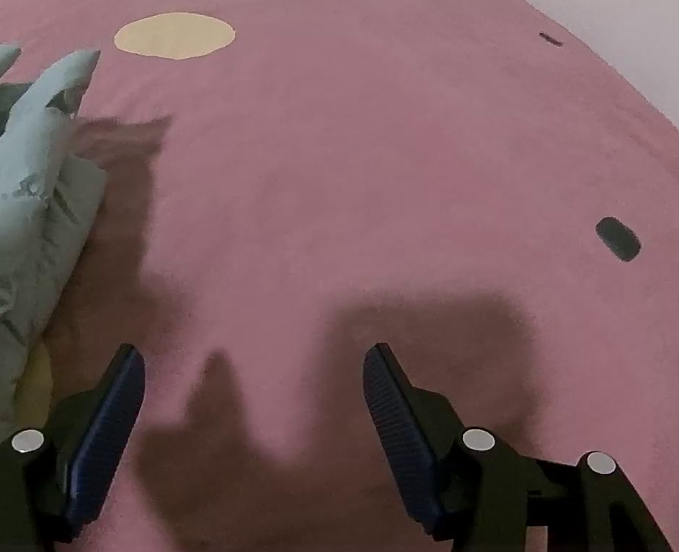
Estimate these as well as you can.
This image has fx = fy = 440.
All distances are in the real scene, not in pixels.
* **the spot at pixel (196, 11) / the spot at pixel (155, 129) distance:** 20.1 cm.
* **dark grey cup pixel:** No dark grey cup in view.
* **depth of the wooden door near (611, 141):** Wooden door not visible.
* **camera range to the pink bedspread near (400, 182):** 24.3 cm.
